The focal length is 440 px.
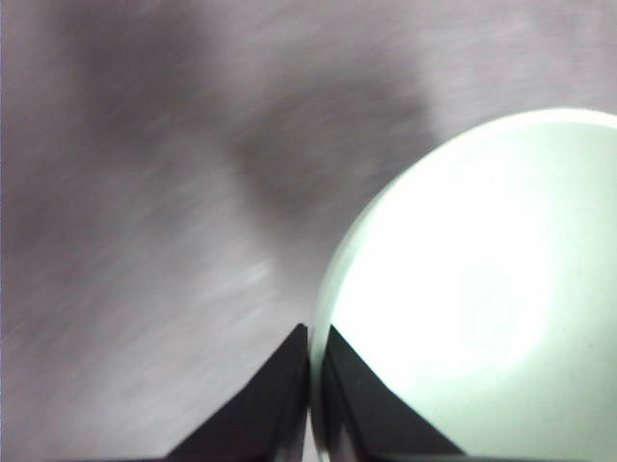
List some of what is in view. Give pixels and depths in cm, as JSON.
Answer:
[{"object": "bowl", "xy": [482, 290], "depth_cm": 17.7}]

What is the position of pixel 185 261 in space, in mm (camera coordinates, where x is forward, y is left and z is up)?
(238, 71, -16)

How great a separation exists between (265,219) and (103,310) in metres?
0.10

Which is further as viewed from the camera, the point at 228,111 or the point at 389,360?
the point at 228,111

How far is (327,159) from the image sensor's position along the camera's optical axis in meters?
0.27

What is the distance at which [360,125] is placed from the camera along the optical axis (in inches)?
10.84

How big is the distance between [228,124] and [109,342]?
0.435 ft

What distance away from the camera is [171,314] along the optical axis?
9.23 inches

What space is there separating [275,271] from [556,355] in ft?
0.47

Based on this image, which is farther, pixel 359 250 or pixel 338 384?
pixel 359 250

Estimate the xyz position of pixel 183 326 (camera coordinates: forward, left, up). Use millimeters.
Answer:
(236, 71, -51)

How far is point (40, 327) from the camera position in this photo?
0.21 meters

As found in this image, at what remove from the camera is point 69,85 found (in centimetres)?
22.5

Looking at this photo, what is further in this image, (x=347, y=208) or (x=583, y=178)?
(x=347, y=208)

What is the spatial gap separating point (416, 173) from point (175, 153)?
0.16m

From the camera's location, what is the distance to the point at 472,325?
17.7 centimetres

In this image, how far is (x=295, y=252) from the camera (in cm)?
25.7

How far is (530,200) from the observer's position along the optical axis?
0.16 metres
